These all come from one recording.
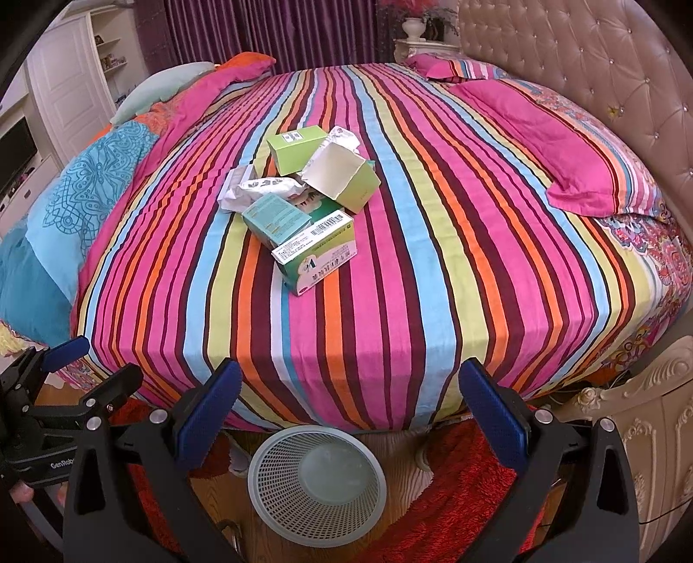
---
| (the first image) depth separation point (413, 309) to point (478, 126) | 248 mm |
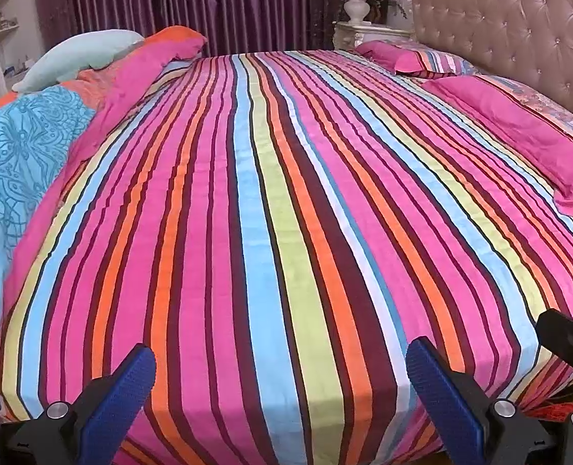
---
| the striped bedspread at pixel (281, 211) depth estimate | 388 mm |
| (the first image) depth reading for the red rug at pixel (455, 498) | 193 mm |
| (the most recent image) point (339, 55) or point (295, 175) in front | Point (295, 175) |
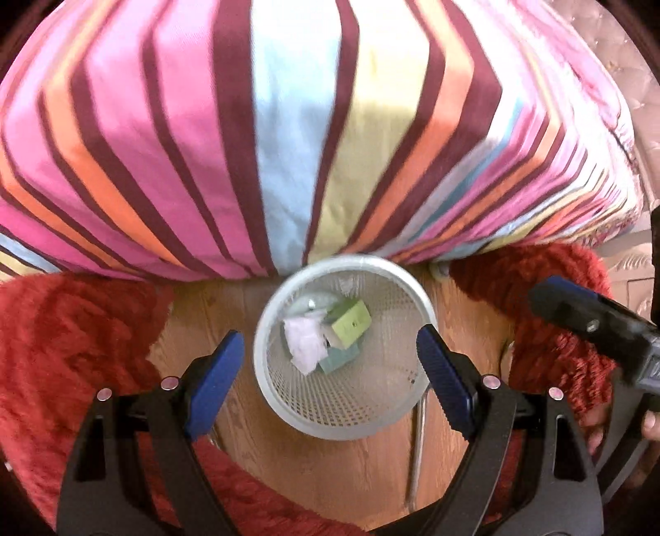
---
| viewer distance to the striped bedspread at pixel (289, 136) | 94 mm |
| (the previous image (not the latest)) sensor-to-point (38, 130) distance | 420 mm |
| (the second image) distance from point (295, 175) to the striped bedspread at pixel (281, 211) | 88 mm |
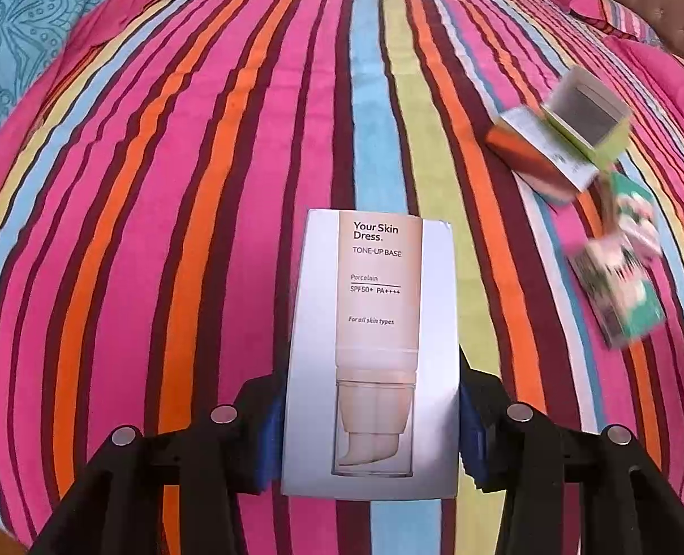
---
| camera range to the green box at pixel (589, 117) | 181 mm |
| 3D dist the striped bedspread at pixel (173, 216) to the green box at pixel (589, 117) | 282 mm |
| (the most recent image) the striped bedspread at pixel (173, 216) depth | 182 mm |
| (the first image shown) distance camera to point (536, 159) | 417 mm |
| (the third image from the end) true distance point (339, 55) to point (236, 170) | 1170 mm |
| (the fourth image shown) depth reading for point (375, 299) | 97 mm |
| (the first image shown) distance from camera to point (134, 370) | 119 mm |
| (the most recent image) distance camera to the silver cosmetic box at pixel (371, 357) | 91 mm |
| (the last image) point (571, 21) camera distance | 538 mm |
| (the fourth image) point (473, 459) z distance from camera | 71 mm |
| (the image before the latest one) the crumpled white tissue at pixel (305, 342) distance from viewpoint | 440 mm |
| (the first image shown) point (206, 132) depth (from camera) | 632 mm |
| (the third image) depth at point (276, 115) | 82 mm |
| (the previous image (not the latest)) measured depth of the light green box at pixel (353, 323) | 457 mm |
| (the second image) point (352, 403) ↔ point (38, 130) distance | 644 mm |
